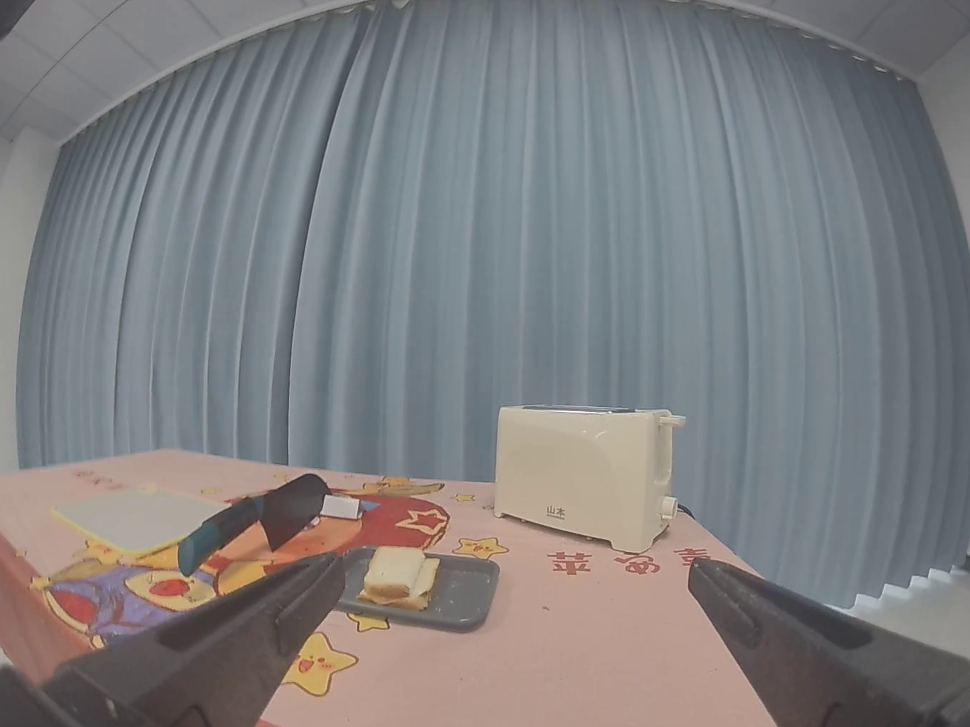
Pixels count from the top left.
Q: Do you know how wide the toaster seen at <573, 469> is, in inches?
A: About 6.1 in across.
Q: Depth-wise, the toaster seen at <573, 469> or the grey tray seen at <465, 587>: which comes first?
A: The grey tray is closer to the camera.
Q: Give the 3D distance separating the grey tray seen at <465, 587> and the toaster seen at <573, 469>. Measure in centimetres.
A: About 18.7 cm.
